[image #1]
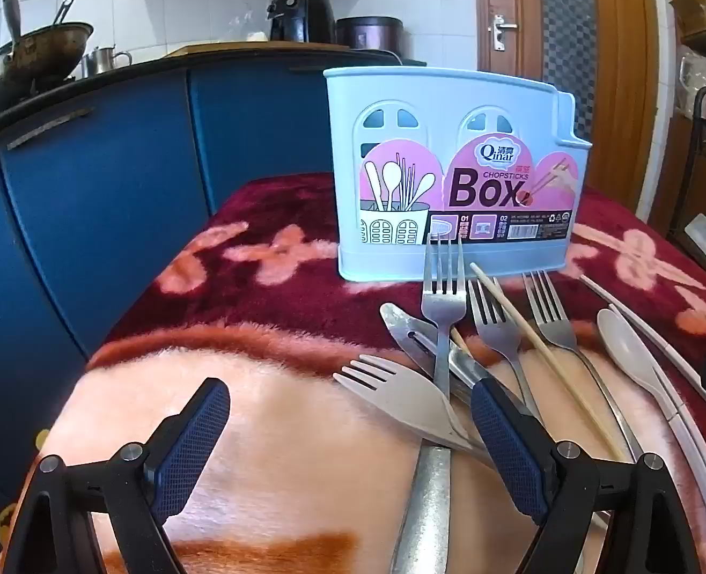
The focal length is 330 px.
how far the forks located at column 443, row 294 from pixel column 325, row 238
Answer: 5.3 inches
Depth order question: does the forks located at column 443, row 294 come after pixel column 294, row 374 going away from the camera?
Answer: Yes
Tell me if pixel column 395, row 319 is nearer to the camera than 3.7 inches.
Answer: No
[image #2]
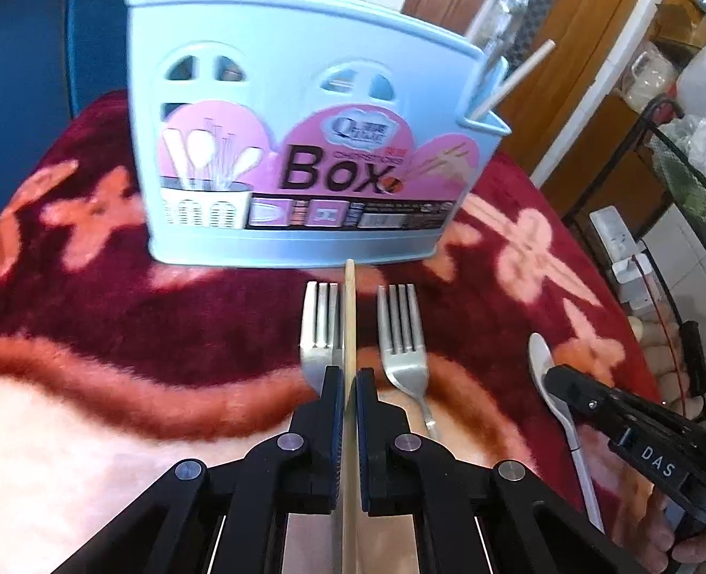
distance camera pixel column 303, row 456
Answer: 2.9 inches
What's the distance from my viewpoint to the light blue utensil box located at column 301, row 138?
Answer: 4.9 inches
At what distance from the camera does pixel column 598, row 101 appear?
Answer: 37.2 inches
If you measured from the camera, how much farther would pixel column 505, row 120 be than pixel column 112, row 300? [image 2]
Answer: 44.2 inches
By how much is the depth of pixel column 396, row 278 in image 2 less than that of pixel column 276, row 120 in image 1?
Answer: 20.8 inches
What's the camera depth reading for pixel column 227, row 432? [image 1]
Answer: 4.9 inches
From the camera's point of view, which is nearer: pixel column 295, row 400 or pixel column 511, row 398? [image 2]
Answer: Pixel column 295, row 400
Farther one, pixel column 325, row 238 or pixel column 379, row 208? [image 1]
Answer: Pixel column 325, row 238
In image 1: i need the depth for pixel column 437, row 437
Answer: 4.5 inches
